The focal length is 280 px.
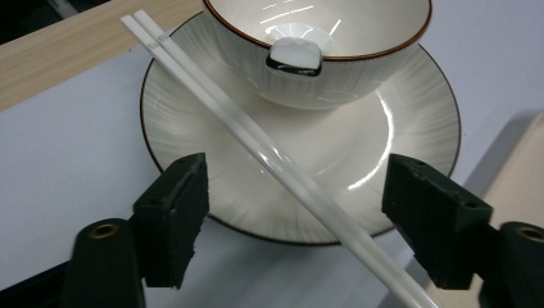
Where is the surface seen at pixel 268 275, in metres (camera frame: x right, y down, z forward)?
(-0.002, 0.063, 0.144)

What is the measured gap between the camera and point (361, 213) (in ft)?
0.48

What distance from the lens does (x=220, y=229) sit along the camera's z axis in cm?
15.3

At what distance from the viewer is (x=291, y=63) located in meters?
0.09

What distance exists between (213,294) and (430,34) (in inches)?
10.50

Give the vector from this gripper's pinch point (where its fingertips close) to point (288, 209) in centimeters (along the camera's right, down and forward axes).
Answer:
(-0.1, 2.2, 3.5)

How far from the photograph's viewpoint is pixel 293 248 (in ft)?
0.49

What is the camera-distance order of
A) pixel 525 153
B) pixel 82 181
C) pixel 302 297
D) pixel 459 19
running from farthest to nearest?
pixel 459 19 > pixel 525 153 > pixel 82 181 > pixel 302 297

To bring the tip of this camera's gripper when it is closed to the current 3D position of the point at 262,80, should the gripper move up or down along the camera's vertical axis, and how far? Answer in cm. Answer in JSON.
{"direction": "up", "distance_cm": 4.3}

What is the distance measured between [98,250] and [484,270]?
8.9 cm

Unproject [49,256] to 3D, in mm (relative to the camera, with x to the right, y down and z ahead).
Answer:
(-114, 52, 141)

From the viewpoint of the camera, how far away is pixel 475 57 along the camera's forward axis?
0.766ft

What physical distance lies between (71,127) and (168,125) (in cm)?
7.1

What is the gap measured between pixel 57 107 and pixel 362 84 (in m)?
0.19

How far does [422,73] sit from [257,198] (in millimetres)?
136

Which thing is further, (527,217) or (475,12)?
(475,12)

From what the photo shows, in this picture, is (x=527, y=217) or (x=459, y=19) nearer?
(x=527, y=217)

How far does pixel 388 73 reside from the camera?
0.14m

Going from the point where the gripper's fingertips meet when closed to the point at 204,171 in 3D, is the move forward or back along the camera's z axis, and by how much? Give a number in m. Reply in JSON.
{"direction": "back", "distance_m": 0.022}

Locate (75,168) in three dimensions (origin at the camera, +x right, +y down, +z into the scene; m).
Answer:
(-0.117, 0.009, 0.164)

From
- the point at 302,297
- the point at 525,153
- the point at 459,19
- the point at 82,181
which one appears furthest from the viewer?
the point at 459,19

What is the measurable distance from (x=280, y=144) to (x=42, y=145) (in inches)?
5.75

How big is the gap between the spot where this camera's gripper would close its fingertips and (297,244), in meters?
0.03

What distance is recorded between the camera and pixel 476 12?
264 millimetres

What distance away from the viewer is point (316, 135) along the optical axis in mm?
181

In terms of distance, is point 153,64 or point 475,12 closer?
point 153,64

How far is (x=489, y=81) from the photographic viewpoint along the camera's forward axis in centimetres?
22.1
